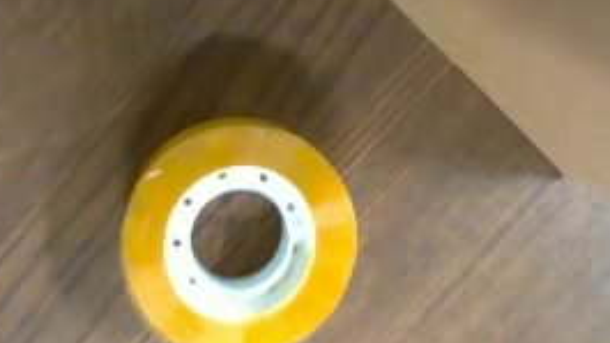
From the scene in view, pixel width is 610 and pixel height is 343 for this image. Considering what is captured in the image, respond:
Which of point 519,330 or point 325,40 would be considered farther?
point 519,330

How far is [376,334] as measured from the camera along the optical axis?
20.2cm

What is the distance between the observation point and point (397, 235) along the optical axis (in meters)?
0.199

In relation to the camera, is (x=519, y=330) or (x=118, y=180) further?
(x=519, y=330)

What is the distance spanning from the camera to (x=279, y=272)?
0.180m

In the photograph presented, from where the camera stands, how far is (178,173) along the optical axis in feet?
0.548

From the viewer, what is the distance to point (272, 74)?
0.613 feet

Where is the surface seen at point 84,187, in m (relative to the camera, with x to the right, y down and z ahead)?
(-0.054, 0.004, 0.183)

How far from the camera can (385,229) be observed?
0.198m

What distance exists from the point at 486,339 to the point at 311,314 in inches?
2.31

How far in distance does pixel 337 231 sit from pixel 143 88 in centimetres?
5.8

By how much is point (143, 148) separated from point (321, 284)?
55 mm

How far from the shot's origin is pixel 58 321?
7.38 inches

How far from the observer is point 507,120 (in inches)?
7.84

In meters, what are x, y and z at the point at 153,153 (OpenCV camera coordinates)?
(-0.038, -0.005, 0.185)

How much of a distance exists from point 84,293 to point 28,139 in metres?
0.041

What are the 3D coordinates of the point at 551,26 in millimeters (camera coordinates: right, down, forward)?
(42, -25, 129)

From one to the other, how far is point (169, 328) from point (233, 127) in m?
0.049

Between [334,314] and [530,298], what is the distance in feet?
0.182

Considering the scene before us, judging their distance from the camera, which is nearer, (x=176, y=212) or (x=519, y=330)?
(x=176, y=212)

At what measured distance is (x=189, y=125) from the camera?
0.185m
